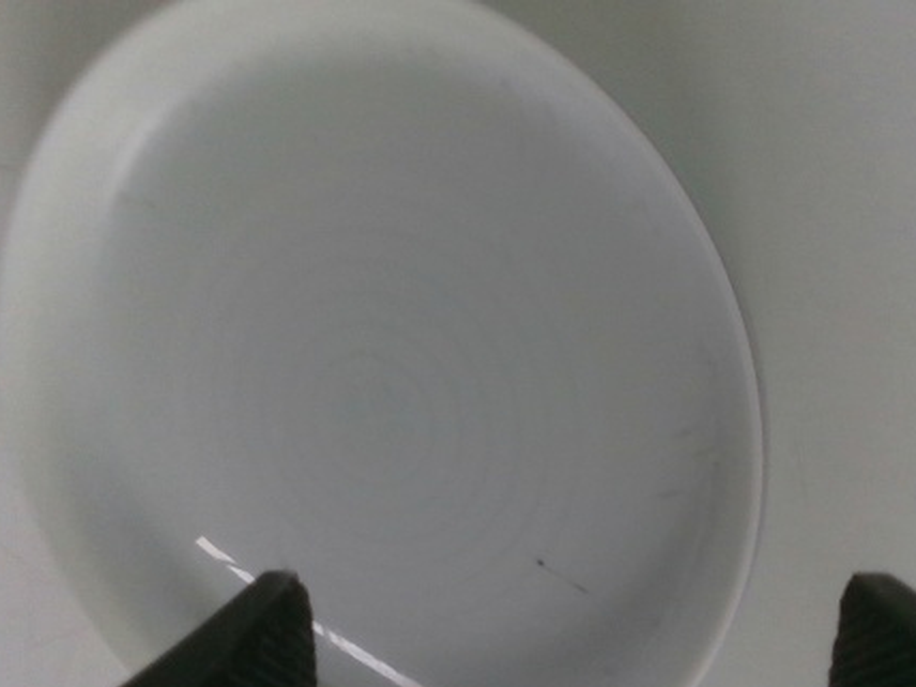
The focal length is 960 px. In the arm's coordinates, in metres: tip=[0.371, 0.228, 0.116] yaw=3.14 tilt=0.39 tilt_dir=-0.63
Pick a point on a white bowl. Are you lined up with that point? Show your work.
White bowl: pixel (379, 367)
Spot straight below the gripper: (668, 512)
Offset right in the picture ≈ -0.061 m
Offset up in the picture ≈ 0.026 m
Picture right, in the arm's axes = (cos(yaw), sin(yaw)) = (cos(3.14), sin(3.14)) = (-1.000, 0.002)
Picture up, in the arm's axes = (-sin(yaw), cos(yaw)) = (-0.002, -1.000)
Move = offset right × picture right + offset up × picture up = -0.061 × (-1.000, 0.002) + 0.026 × (-0.002, -1.000) = (0.061, -0.026) m
New position = tip + move = (0.371, 0.228) + (0.061, -0.026) = (0.432, 0.202) m
Length of the move = √(0.061² + (-0.026)²) = 0.066 m
Lined up (within 0.02 m)? 0.066 ≥ 0.02, so no
